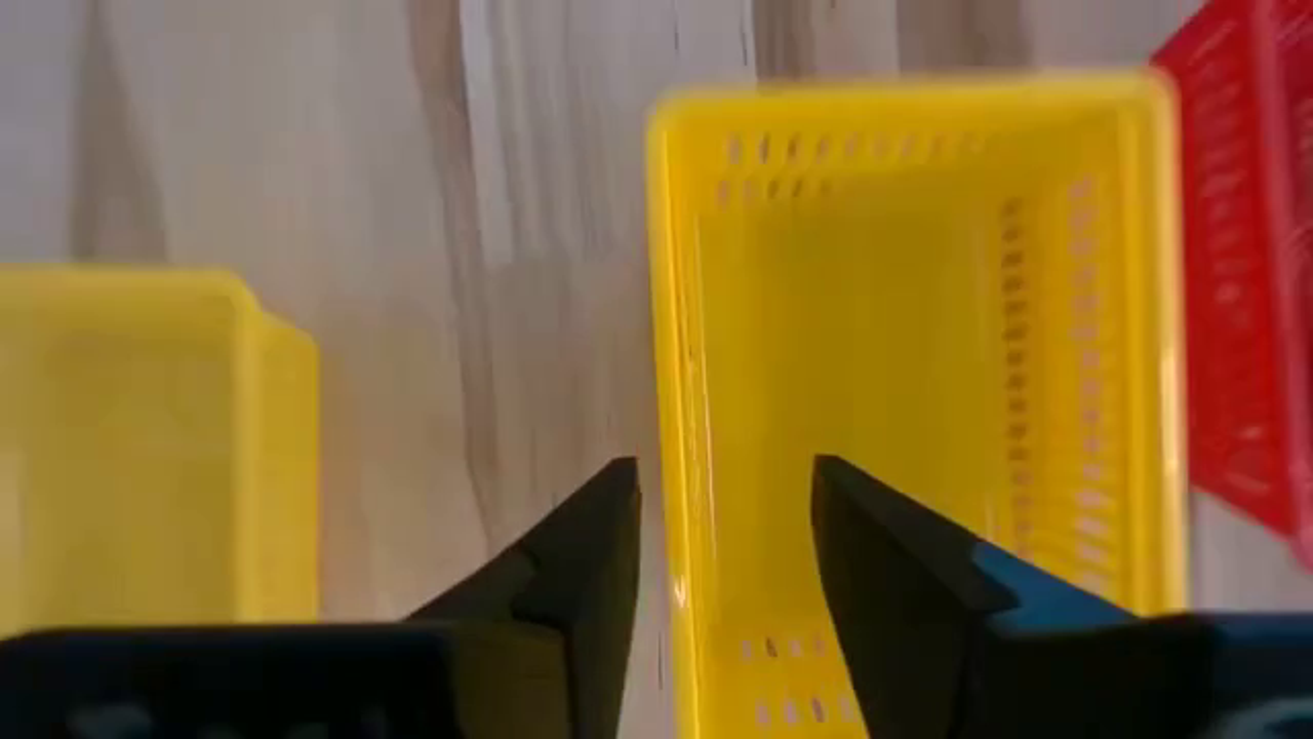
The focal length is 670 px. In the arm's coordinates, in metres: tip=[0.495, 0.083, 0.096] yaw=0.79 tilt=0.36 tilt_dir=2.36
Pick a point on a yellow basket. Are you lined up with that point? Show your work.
Yellow basket: pixel (916, 391)
Spot straight below the gripper: (699, 435)
Error right in the picture ≈ 0.067 m
Error up in the picture ≈ 0.013 m
Picture right, in the arm's axes = (cos(yaw), sin(yaw)) = (cos(0.79), sin(0.79)) = (0.704, 0.710)
Picture up, in the arm's axes = (-sin(yaw), cos(yaw)) = (-0.710, 0.704)
Move = error right × picture right + error up × picture up = 0.067 × (0.704, 0.710) + 0.013 × (-0.710, 0.704) = (0.038, 0.057) m
Goal = tip + move = (0.495, 0.083) + (0.038, 0.057) = (0.533, 0.140) m
Distance to move = √(0.038² + 0.057²) = 0.069 m
Lined up (within 0.02 m)? 0.069 ≥ 0.02, so no
